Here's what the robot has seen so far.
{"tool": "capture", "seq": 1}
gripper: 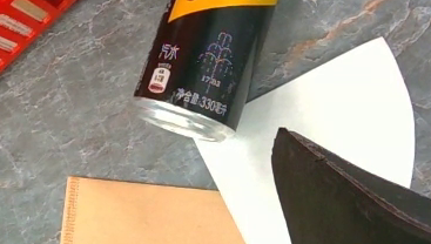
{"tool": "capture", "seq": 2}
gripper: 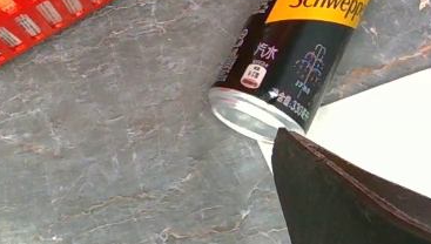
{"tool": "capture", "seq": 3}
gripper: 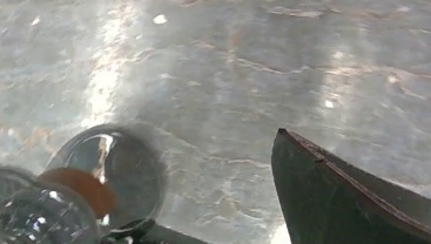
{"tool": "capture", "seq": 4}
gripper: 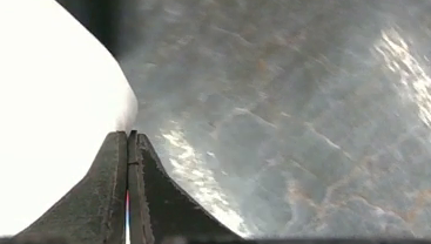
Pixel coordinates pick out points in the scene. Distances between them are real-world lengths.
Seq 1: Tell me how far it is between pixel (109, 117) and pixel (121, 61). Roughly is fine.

0.04m

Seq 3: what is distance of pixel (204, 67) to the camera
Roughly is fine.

0.36m

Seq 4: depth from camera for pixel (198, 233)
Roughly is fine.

0.08m

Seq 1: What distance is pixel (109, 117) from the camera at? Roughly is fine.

0.31m

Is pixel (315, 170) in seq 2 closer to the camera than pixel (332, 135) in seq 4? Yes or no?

yes

